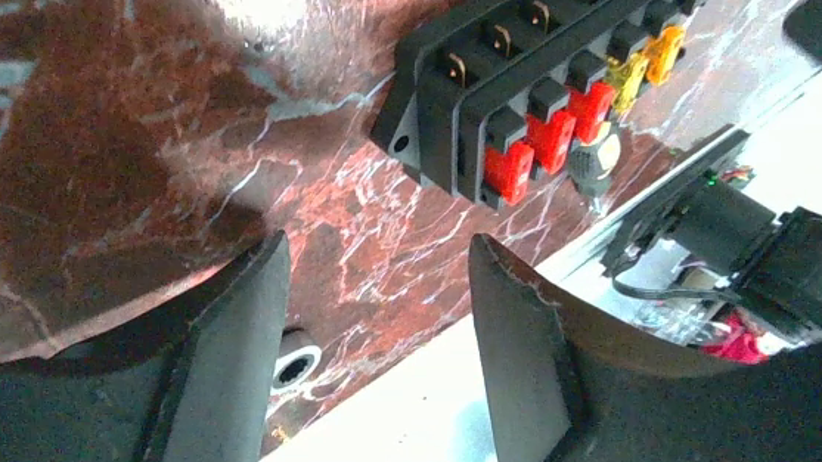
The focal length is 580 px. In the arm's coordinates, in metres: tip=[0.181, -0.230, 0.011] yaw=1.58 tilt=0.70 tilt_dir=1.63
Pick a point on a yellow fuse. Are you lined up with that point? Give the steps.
Yellow fuse: at (663, 50)
Spot straight below the gripper: (323, 202)
Gap right in the image ≈ 0.095 m
Gap up in the image ≈ 0.024 m
Image right, in the arm's axes = (cos(yaw), sin(yaw)) = (cos(1.58), sin(1.58)) = (-0.009, 1.000)
Image up, in the arm's axes = (-sin(yaw), cos(yaw)) = (-1.000, -0.009)
Move = gap right × image right + gap up × image up = 0.095 × (-0.009, 1.000) + 0.024 × (-1.000, -0.009) = (-0.025, 0.095) m
Target = tip + move = (0.181, -0.230) + (-0.025, 0.095) = (0.156, -0.135) m
Distance to move = √((-0.025)² + 0.095²) = 0.098 m
Lined up (within 0.02 m)? 0.098 ≥ 0.02, so no
